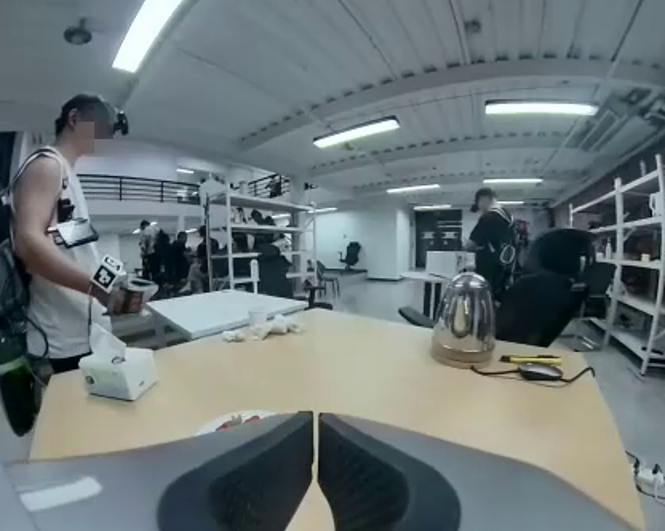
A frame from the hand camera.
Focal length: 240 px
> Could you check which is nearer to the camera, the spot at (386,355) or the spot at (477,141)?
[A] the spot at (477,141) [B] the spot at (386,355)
[B] the spot at (386,355)
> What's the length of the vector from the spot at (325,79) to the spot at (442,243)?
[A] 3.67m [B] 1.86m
[A] 3.67m
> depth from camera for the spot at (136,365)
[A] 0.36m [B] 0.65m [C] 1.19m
[A] 0.36m
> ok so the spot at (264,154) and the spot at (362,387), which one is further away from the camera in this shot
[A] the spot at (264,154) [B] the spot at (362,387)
[A] the spot at (264,154)
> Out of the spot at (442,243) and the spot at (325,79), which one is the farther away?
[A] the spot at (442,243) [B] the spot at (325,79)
[A] the spot at (442,243)
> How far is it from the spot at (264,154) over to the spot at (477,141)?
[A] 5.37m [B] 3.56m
[B] 3.56m
